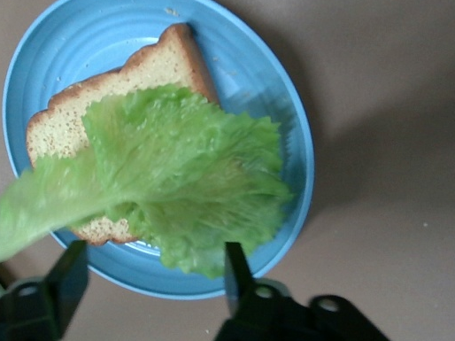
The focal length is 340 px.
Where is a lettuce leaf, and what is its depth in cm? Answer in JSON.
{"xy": [183, 167], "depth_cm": 16.3}
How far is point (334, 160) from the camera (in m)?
0.189
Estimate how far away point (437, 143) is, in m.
0.169
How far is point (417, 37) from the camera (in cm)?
15.8
